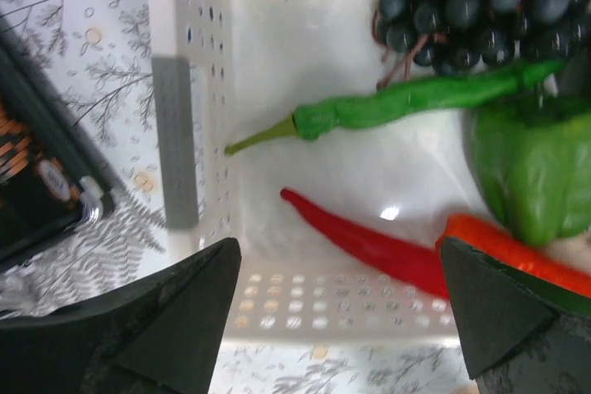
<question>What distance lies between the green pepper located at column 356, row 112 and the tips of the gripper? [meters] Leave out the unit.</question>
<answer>0.100</answer>
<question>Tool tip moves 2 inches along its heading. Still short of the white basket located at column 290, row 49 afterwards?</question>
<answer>Yes</answer>
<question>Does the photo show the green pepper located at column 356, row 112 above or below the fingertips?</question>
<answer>Above</answer>
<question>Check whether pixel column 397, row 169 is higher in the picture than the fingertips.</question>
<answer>Yes</answer>
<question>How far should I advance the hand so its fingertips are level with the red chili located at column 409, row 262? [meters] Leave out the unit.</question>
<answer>0.034</answer>
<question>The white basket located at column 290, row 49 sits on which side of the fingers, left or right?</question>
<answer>left</answer>
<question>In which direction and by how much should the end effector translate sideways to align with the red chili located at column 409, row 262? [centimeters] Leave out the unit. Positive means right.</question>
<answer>+4.4</answer>
